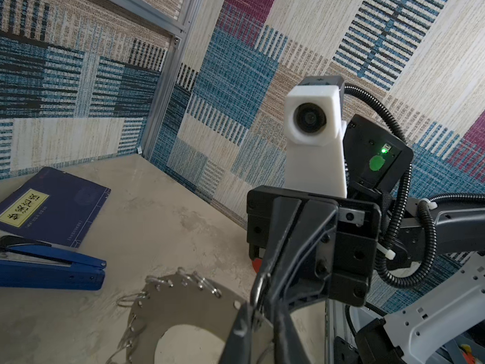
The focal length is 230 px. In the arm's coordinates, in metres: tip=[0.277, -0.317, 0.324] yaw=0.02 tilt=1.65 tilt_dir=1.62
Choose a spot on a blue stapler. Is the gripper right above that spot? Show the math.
Blue stapler: pixel (34, 269)
Where the gripper would land: below the image
Gap right in the image ≈ -0.221 m
Gap up in the image ≈ 0.196 m
Image right, in the arm's axes = (cos(yaw), sin(yaw)) = (cos(0.02), sin(0.02)) = (1.000, 0.020)
Image up, in the arm's axes = (-sin(yaw), cos(yaw)) = (-0.020, 1.000)
Move = gap right · image right + gap up · image up = -0.221 · (1.000, 0.020) + 0.196 · (-0.020, 1.000) = (-0.225, 0.192) m
New position = tip + move = (0.277, -0.317) + (-0.225, 0.192) = (0.052, -0.125) m
Distance to move = √((-0.225)² + 0.192²) = 0.296 m
Lined up (within 0.02 m)? 0.296 ≥ 0.02, so no
